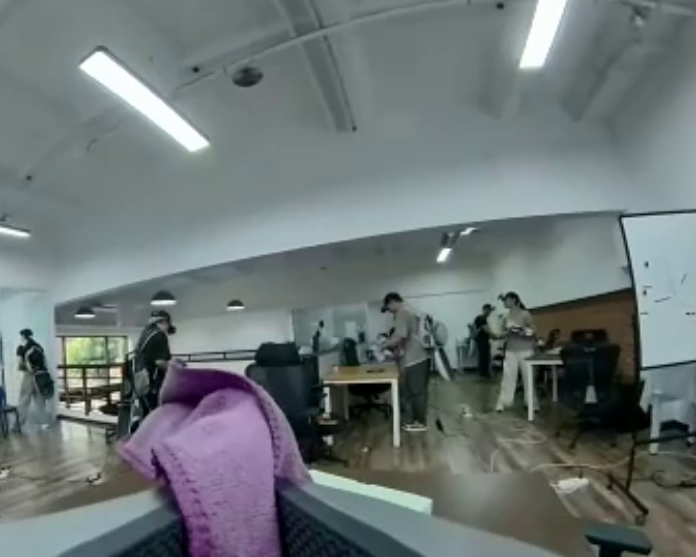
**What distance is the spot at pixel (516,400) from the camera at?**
Approximately 435 cm.

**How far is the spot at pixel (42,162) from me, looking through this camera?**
About 272 cm.

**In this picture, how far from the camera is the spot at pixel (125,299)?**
It's 481 cm away.

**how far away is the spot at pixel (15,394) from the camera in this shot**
It's 291 cm away.

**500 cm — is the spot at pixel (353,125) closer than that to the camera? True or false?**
True

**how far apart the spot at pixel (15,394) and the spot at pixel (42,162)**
It comes to 373 cm.

